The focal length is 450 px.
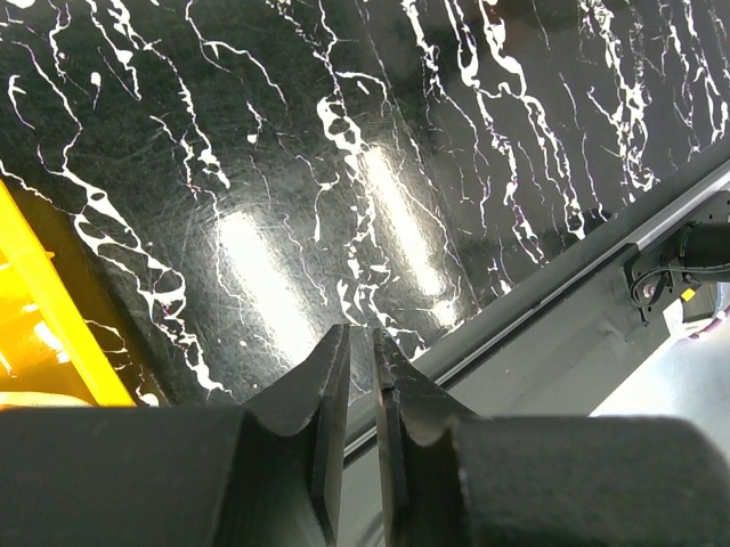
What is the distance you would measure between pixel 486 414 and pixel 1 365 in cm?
26.8

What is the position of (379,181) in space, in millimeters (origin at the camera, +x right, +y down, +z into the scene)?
(9, -71, 328)

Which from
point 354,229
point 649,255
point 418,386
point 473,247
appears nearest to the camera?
point 418,386

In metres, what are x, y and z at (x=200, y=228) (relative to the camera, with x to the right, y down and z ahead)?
(-0.103, -0.031, 0.276)

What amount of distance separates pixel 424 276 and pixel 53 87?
0.263 metres

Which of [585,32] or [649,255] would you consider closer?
[585,32]

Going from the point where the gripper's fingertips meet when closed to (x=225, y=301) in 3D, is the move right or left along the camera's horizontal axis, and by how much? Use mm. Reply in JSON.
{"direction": "left", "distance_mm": 89}

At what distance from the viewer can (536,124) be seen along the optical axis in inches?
15.47

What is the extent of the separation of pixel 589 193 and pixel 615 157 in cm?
5.3

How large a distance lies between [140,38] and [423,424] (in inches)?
11.27

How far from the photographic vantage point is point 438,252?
0.354m

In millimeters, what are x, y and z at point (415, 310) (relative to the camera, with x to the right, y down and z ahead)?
(38, 26, 347)

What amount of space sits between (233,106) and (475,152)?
7.60 inches

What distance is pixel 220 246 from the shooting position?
0.923ft

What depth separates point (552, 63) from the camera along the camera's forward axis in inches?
15.66

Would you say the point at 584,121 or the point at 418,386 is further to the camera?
the point at 584,121

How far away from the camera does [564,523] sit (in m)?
0.029

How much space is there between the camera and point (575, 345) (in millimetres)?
422

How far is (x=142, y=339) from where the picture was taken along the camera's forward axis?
264mm

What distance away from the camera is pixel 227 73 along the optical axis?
278mm

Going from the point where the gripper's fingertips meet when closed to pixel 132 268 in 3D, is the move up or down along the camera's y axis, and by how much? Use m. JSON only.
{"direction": "up", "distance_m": 0.025}

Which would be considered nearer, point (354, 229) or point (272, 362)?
point (272, 362)

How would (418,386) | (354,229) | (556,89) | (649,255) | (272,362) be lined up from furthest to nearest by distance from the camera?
(649,255) → (556,89) → (354,229) → (272,362) → (418,386)

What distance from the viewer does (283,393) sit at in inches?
3.36

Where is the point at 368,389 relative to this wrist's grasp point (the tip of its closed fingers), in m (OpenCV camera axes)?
(0.004, 0.064, 0.183)

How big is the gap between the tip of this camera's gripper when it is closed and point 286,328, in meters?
0.163

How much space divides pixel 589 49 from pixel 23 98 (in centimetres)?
45.1
